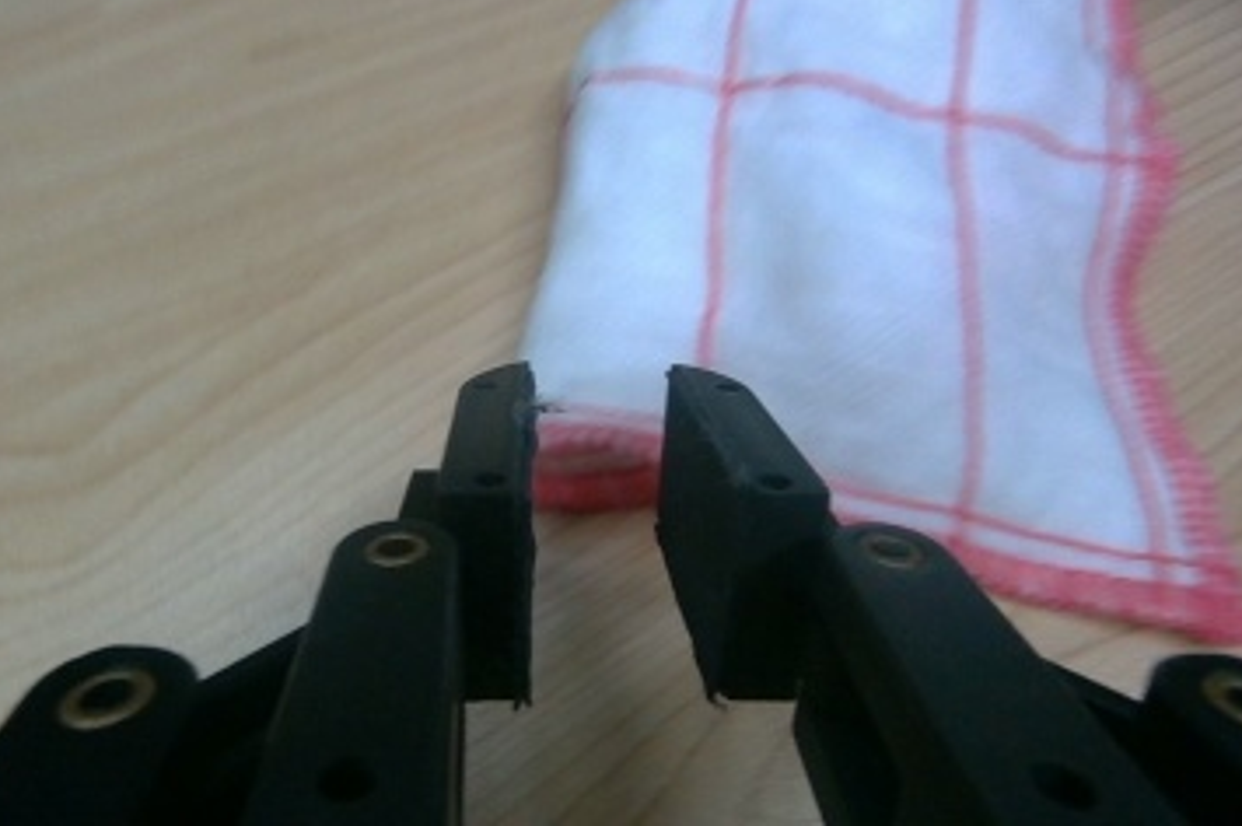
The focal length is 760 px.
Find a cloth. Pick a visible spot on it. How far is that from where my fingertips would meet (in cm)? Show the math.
Where the fingertips would meet: at (596, 420), depth ≈ 11.2 cm
Cloth: at (865, 187), depth ≈ 15.1 cm
Ahead = object depth - fingertip depth = 15.1 - 11.2 = 3.9 cm
Right of the fingertips ≈ 5.7 cm
Down from the fingertips ≈ -4.6 cm
Straight-line distance = √(ahead² + right² + down²) = √(3.9² + 5.7² + (-4.6)²) = 8.3 cm
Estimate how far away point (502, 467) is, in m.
0.08
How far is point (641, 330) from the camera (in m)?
0.14
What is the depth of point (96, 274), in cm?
17.9
